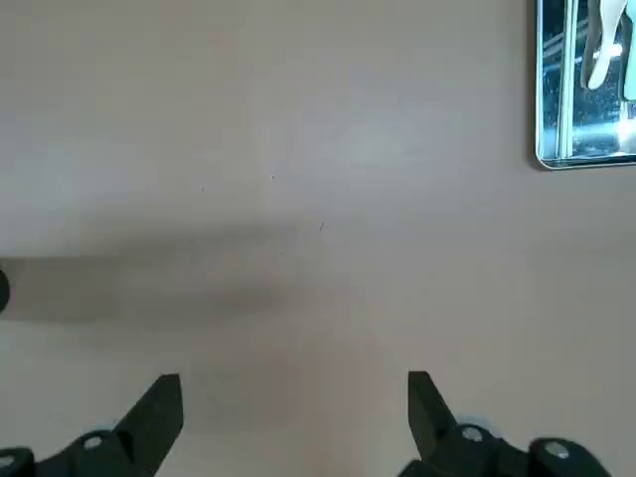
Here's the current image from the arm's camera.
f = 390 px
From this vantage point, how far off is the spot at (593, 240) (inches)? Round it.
23 inches
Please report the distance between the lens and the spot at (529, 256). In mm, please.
576 millimeters
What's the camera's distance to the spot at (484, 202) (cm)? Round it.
56 centimeters
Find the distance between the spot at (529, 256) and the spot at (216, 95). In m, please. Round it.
0.52 meters
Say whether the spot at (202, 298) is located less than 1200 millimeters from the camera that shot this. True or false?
true
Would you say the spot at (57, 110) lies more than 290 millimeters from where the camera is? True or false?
true
